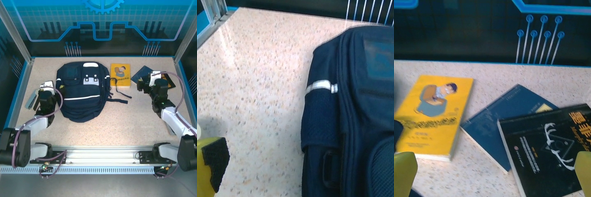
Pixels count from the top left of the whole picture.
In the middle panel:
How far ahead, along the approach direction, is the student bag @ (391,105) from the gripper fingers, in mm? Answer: 121 millimetres.
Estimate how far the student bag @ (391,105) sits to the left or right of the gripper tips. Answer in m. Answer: Right: 0.072 metres.
